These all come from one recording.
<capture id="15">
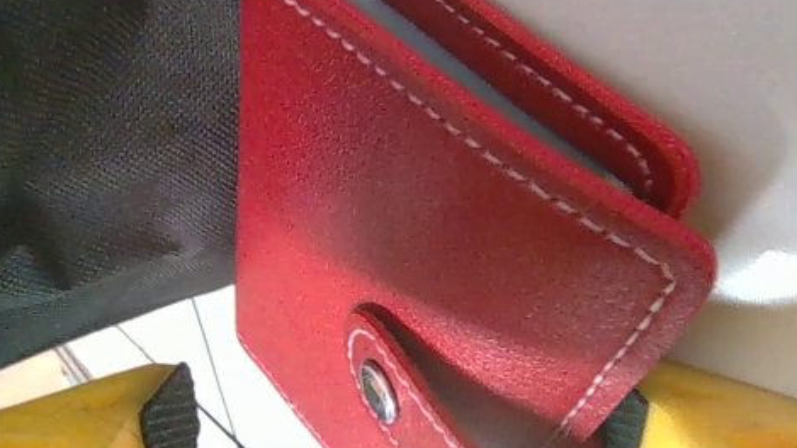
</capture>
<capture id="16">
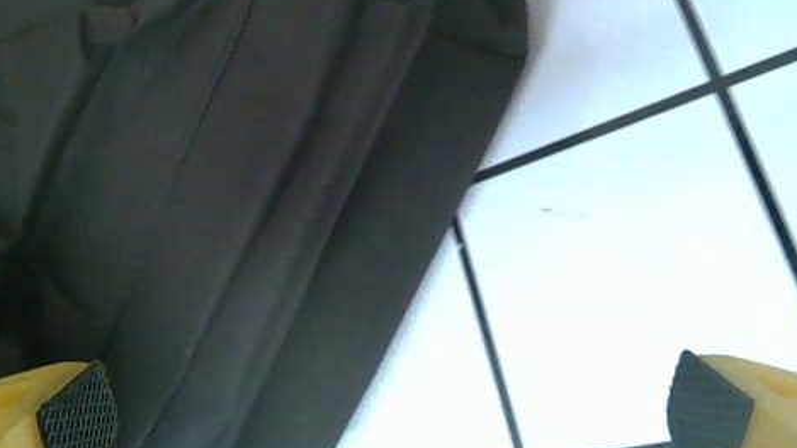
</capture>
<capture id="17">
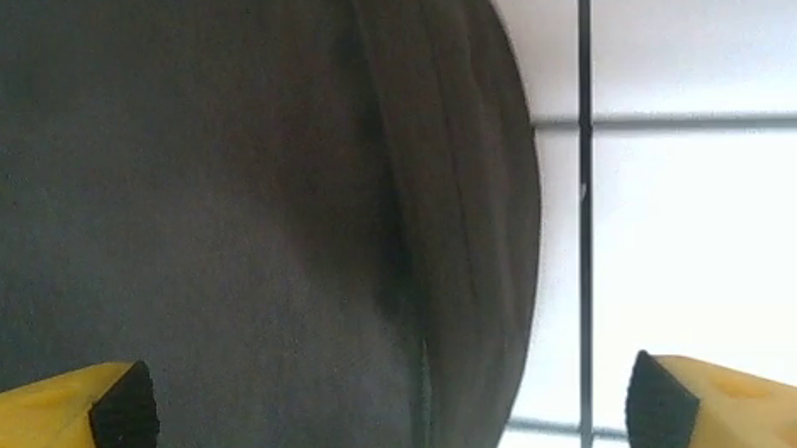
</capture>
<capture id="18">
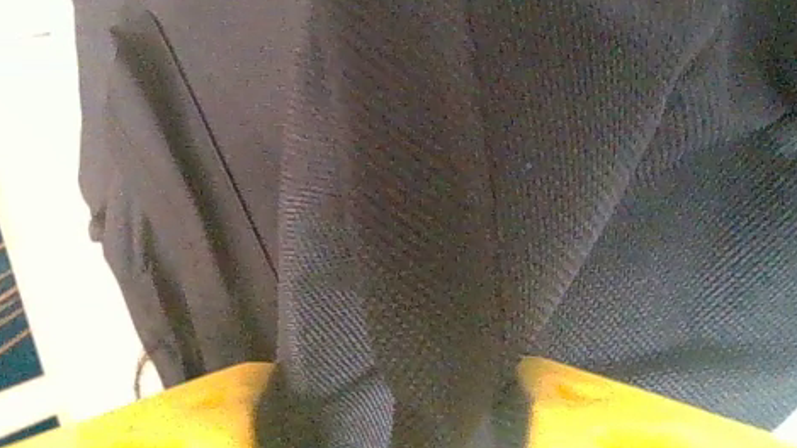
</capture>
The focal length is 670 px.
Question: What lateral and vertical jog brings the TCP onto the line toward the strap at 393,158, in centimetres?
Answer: 0.0 cm to the right, 3.1 cm up

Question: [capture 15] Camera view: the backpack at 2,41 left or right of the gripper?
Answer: Left

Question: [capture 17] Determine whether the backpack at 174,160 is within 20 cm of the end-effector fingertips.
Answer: Yep

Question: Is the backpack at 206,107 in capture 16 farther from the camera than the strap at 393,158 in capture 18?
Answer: Yep

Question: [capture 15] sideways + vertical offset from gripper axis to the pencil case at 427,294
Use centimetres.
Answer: 0.5 cm to the right, 1.7 cm up

